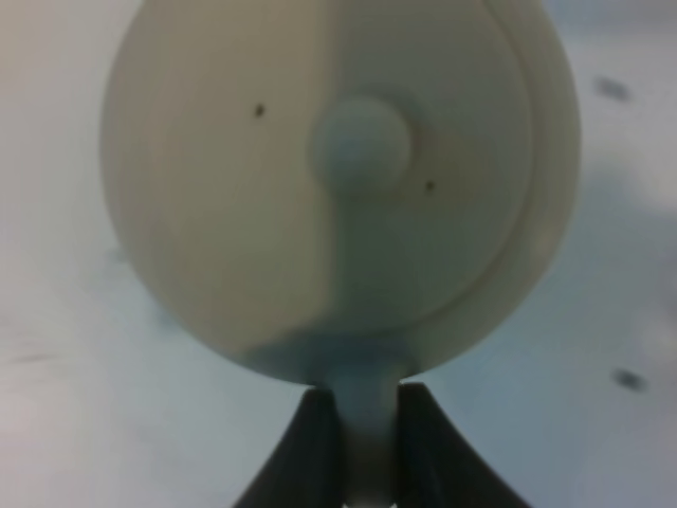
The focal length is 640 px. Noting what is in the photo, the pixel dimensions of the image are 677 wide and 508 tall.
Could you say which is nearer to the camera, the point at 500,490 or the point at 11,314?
the point at 500,490

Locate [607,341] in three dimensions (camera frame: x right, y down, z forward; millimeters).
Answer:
(101, 33, 247)

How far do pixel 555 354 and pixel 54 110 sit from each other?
0.633ft

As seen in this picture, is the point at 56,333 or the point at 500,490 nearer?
the point at 500,490

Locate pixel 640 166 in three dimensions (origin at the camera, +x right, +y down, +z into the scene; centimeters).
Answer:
(11.3, -3.3, 24.5)

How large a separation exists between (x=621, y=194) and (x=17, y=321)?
0.21 meters

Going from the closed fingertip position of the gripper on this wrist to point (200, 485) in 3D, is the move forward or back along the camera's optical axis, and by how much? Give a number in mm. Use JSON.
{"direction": "forward", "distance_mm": 93}

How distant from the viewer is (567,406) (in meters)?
0.24

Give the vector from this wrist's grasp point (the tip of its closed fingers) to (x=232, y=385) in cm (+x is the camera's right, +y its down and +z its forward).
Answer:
(-3.8, 1.3, 9.2)

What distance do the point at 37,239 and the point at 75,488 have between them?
0.08 meters

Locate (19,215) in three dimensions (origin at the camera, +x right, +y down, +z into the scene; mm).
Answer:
(-101, -12, 204)

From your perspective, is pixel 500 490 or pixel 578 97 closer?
pixel 500 490

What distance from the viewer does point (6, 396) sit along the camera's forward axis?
0.20 m

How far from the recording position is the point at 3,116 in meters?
0.20

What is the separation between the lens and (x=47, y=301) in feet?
0.68

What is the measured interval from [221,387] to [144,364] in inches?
1.02

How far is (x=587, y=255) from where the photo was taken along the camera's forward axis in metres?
0.24

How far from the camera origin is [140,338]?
0.21 metres

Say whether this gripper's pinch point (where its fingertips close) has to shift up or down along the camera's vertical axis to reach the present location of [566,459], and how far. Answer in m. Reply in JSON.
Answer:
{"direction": "down", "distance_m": 0.048}

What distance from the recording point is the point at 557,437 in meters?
0.24

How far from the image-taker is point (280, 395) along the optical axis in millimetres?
216

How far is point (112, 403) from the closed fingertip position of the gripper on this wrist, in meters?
0.12

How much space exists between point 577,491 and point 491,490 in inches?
7.53

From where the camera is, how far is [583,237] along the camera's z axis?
241mm

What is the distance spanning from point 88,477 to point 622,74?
0.23 m
